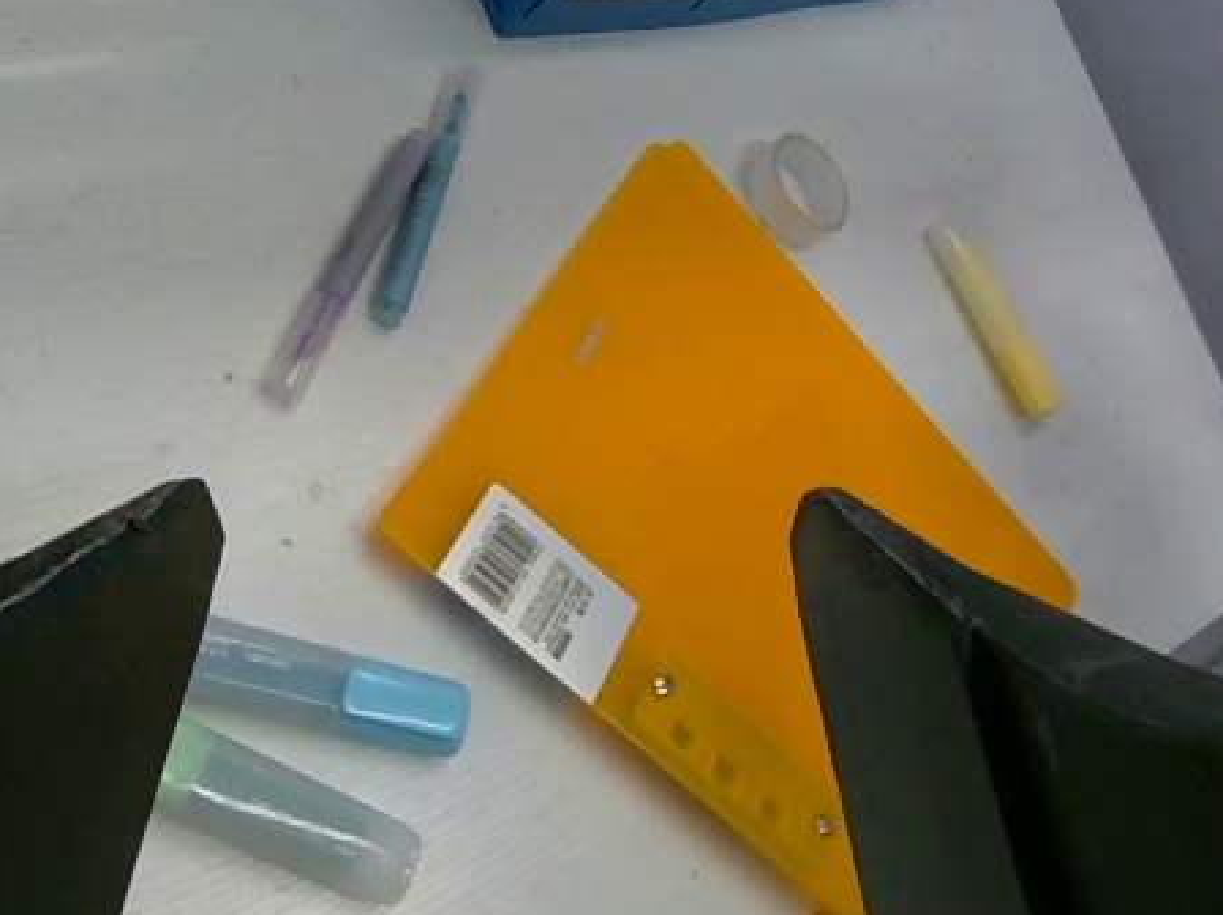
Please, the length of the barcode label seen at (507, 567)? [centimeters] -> I'd say 7 centimetres.
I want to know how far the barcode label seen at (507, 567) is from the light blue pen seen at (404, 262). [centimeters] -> My estimate is 11 centimetres.
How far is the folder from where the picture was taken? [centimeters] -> About 40 centimetres.
